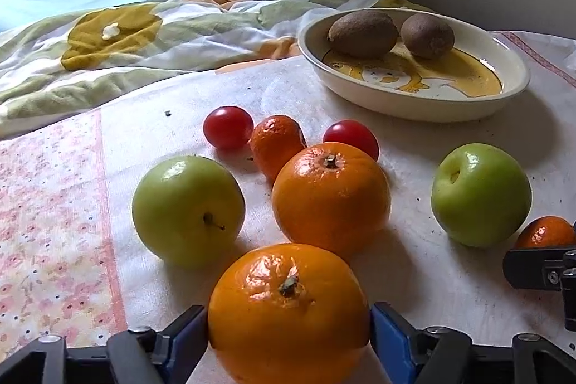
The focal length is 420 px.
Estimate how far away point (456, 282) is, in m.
0.196
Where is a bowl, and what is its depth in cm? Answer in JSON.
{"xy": [415, 99], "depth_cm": 25.5}
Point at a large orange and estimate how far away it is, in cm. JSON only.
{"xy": [288, 310], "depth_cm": 12.8}
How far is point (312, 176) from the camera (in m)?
0.191
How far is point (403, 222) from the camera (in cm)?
22.5
